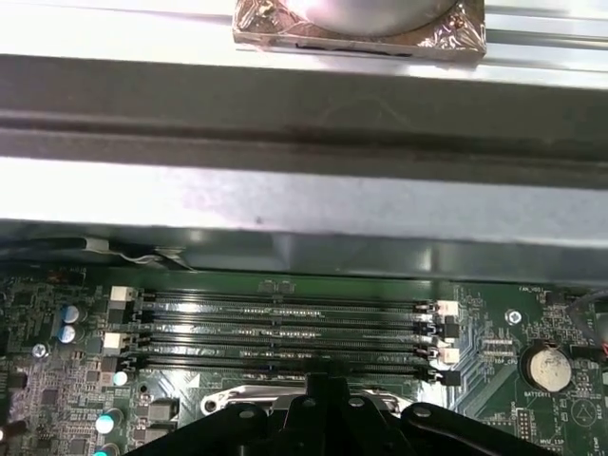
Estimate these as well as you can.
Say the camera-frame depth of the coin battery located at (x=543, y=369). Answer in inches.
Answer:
7.1 inches.
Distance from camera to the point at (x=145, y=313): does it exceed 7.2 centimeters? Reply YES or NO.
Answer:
YES.
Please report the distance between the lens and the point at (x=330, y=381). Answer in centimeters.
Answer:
12.8 centimeters.
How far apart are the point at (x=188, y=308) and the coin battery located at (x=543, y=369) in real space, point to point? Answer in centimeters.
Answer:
17.5 centimeters.
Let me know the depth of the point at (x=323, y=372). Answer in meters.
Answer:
0.177 meters.
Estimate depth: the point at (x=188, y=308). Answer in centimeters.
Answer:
18.4 centimeters.
